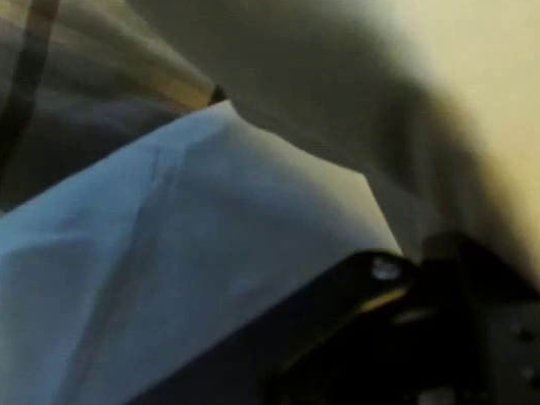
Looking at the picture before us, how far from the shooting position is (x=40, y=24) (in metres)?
0.302

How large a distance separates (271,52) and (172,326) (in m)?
0.161

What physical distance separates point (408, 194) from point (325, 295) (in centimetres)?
2.8

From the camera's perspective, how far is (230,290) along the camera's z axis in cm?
29.1

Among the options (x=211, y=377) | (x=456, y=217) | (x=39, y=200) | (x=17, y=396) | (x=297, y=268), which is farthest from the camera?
(x=297, y=268)

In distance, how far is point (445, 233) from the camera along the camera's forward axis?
0.128 metres

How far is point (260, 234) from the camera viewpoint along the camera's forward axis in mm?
309

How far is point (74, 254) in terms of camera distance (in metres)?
0.265

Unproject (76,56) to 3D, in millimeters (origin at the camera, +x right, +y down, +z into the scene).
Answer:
(-76, -58, 307)

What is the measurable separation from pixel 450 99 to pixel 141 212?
0.629 feet

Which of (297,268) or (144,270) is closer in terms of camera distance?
(144,270)

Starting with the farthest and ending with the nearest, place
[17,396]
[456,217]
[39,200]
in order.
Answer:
[39,200], [17,396], [456,217]

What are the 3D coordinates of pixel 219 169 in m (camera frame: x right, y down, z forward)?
(-0.020, -0.014, 0.313)

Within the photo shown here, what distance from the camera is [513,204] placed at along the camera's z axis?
0.114 m

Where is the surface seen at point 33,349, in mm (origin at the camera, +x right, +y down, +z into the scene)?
(-70, 44, 243)

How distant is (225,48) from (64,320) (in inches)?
5.61

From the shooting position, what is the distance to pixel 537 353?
0.091 meters

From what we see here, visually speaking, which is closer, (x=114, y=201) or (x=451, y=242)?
(x=451, y=242)

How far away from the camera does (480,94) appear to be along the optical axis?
11.2 centimetres

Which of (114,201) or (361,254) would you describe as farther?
(114,201)

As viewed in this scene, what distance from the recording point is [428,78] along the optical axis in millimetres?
112

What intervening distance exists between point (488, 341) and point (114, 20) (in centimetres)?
26.7
